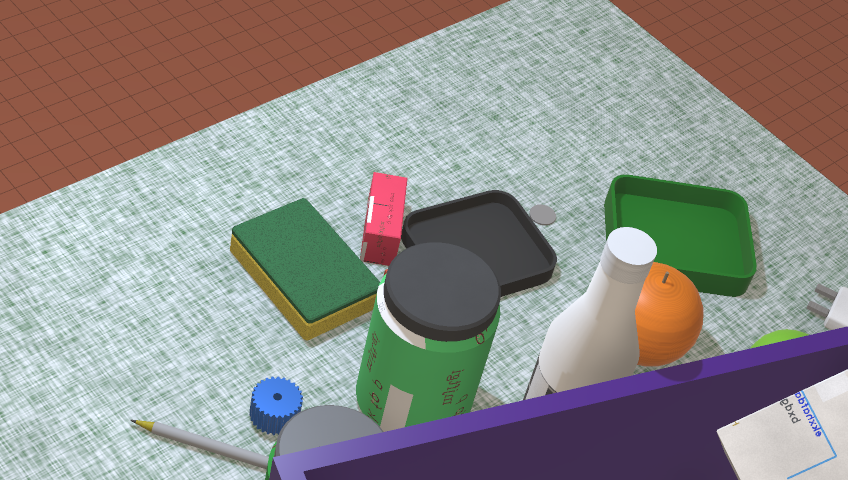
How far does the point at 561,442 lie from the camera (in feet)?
3.05

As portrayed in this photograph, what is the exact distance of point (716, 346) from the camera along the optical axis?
1.19 metres

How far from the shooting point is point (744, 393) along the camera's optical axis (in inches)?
38.33

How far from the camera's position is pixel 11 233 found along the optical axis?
114.6cm

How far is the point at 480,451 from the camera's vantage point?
35.49 inches

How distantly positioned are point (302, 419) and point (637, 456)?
21.3 centimetres

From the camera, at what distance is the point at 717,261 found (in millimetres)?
1247

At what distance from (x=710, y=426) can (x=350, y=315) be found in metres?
0.28

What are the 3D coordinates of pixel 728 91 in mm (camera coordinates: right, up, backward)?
(555, 271, -2840)

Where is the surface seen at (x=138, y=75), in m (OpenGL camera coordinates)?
(-0.477, 0.275, -2.603)

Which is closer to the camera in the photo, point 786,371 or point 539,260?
point 786,371

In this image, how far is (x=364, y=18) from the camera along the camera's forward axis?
2.81 metres

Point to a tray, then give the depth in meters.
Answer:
[688,229], 1.267 meters

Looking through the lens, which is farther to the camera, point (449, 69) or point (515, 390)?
point (449, 69)

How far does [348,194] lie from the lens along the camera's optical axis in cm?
123.2

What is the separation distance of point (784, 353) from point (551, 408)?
16.3cm

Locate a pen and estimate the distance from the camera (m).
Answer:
(204, 443), 1.041 m

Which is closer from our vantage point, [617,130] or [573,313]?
[573,313]
